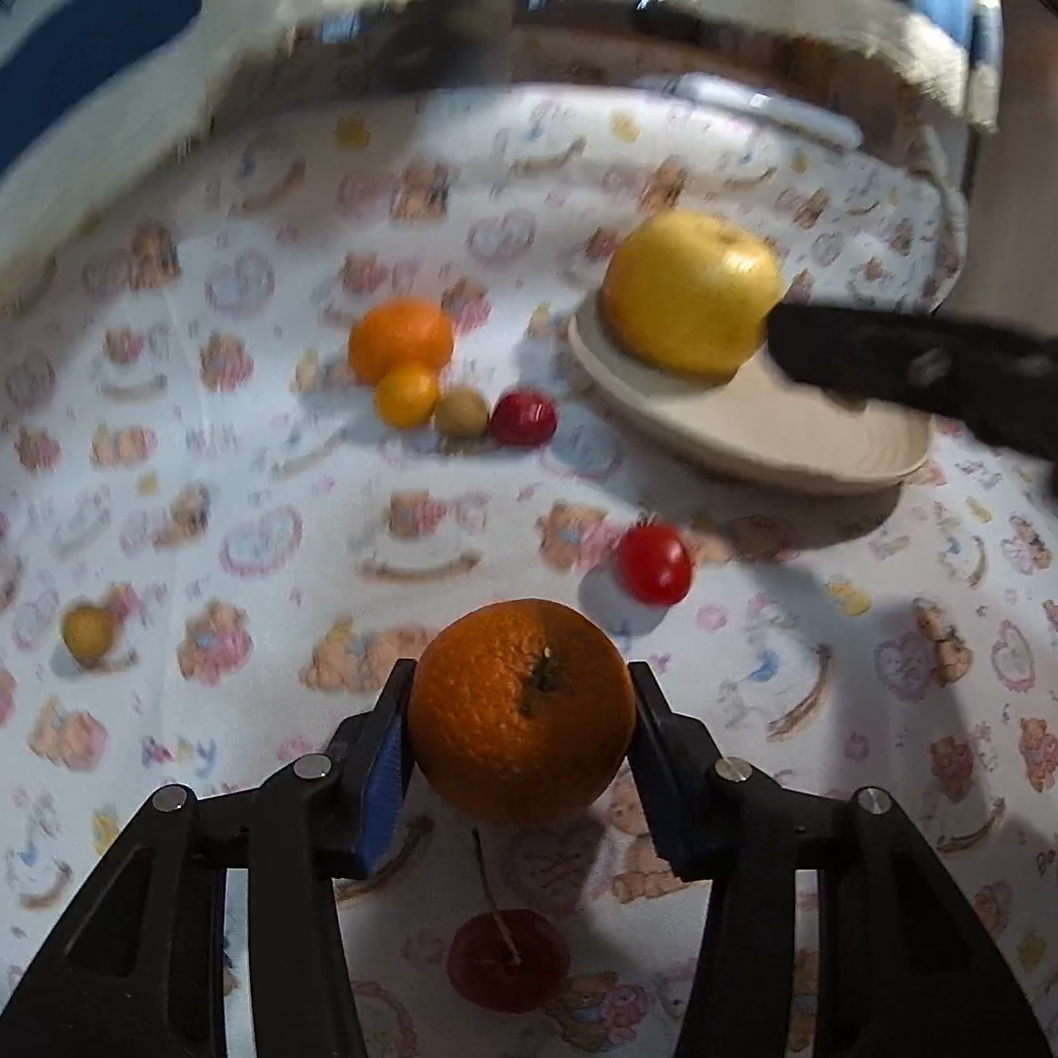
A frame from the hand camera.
I'm wondering how far the large yellow apple @ (688, 291) is from the red cherry tomato @ (652, 560). In cm, please. Answer: 12.7
Tell me if the red cherry tomato @ (652, 560) would slide into a 1 cm opening without touching the sides. Answer: no
hey which is further back, the big orange @ (521, 714) or the cream ribbed plate @ (761, 427) Answer: cream ribbed plate
